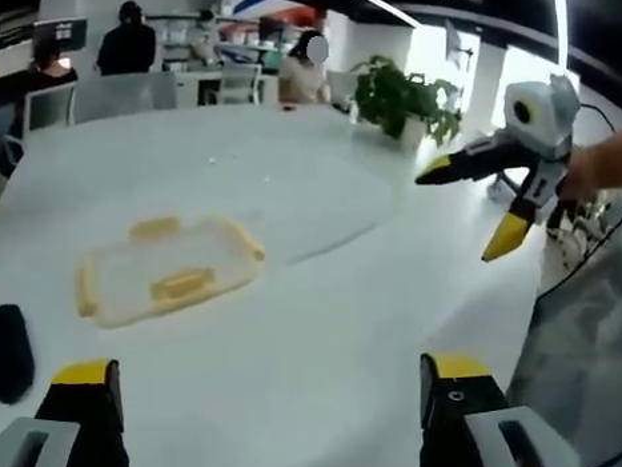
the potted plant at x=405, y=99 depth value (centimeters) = 72.8
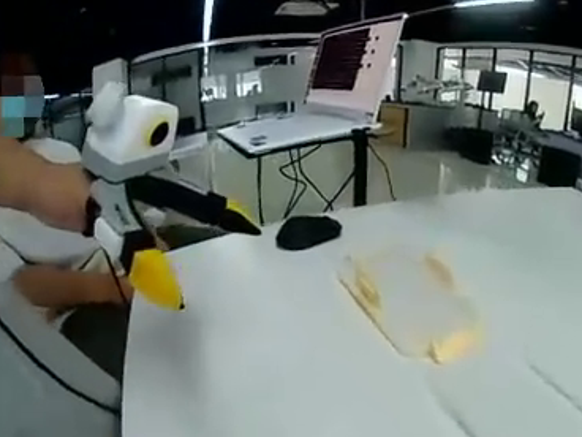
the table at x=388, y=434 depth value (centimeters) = 20.1
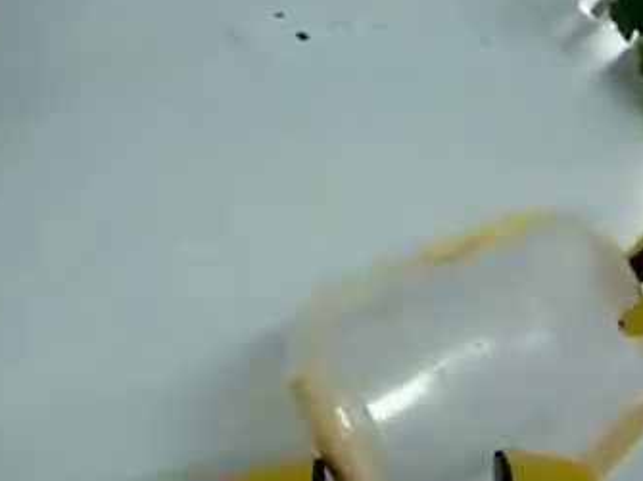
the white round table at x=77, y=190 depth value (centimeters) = 19.6
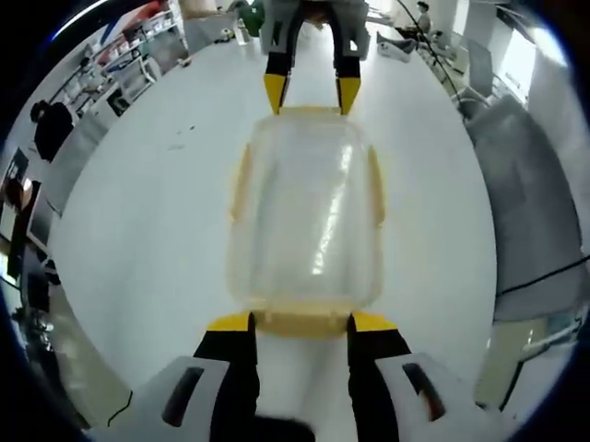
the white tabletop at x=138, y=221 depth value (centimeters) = 24.6
